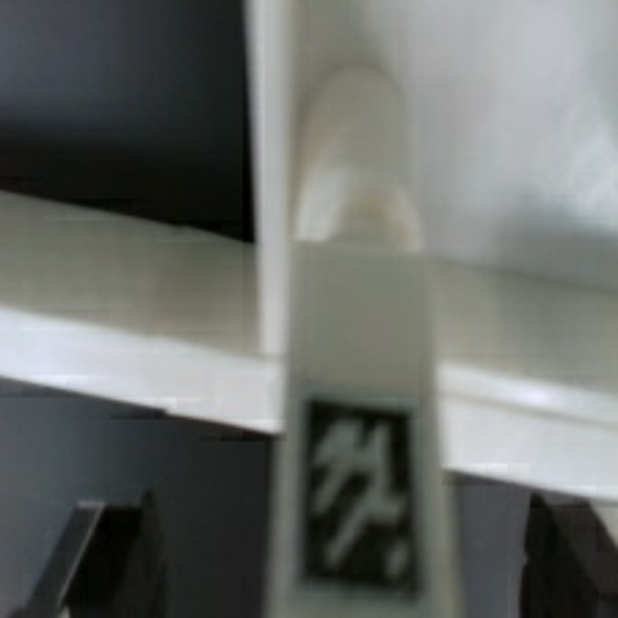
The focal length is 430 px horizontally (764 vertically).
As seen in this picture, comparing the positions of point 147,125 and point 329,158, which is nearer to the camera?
point 329,158

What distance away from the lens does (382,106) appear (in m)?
0.115

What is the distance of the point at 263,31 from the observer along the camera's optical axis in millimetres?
91

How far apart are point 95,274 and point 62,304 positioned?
0.036 feet

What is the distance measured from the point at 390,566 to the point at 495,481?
143mm

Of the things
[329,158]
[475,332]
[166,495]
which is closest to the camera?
[329,158]

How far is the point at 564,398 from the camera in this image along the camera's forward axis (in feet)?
0.423

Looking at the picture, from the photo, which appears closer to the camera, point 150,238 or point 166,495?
point 150,238

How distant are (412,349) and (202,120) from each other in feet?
0.265

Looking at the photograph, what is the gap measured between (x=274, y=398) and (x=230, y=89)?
0.056 meters

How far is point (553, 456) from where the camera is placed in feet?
0.456

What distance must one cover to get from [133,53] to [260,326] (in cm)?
5.9

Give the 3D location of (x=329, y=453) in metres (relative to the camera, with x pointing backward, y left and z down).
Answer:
(-0.082, -0.003, 0.016)

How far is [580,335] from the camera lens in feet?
0.446

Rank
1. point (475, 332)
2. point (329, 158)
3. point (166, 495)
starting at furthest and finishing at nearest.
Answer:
point (166, 495) > point (475, 332) > point (329, 158)

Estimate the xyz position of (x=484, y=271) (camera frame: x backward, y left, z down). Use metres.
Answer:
(-0.145, -0.057, -0.006)

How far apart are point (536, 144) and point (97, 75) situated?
0.427 ft

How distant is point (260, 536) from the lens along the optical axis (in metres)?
0.242

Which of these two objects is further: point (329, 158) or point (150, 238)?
point (150, 238)

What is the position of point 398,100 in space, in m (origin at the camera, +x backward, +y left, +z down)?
(-0.121, -0.024, -0.032)

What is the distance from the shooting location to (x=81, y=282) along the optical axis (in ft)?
0.468

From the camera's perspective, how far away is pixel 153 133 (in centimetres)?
13.9

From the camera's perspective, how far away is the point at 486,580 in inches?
9.33
